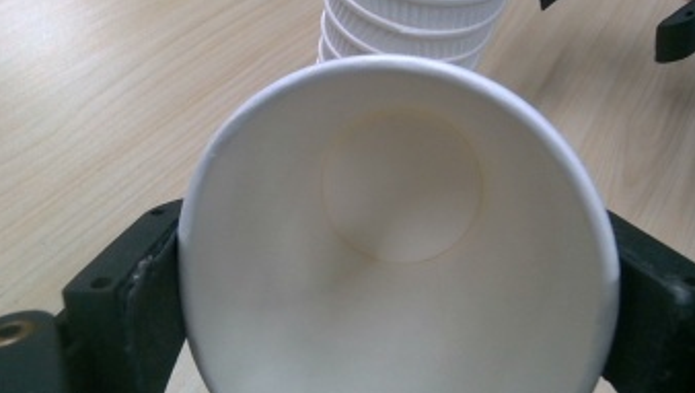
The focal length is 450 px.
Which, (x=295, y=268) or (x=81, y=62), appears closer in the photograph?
(x=295, y=268)

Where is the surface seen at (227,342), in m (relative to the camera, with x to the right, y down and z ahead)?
(-0.023, 0.028, 0.084)

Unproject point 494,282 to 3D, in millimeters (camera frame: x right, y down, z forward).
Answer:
(31, 18, 95)

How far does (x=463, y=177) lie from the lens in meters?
0.108

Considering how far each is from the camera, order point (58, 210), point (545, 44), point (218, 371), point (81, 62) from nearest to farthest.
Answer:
point (218, 371) < point (58, 210) < point (81, 62) < point (545, 44)

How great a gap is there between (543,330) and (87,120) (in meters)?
0.266

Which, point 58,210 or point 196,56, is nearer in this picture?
point 58,210

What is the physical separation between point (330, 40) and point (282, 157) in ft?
0.419

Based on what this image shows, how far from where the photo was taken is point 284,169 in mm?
96

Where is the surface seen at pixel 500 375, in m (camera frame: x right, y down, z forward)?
(0.028, 0.033, 0.084)

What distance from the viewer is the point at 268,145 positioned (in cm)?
8.5

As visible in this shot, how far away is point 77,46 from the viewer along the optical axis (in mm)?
285

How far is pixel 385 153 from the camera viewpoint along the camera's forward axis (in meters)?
0.111

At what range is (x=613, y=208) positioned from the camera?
0.916 feet

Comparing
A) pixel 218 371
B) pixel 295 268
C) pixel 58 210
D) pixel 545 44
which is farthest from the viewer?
pixel 545 44

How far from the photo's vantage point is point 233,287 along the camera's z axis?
88 mm

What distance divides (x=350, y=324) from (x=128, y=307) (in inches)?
2.08

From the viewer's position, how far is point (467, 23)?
17.4 centimetres

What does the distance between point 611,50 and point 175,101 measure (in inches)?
13.20

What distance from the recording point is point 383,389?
0.092 metres

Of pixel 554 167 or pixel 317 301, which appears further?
pixel 317 301

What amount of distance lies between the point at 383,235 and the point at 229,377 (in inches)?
2.21
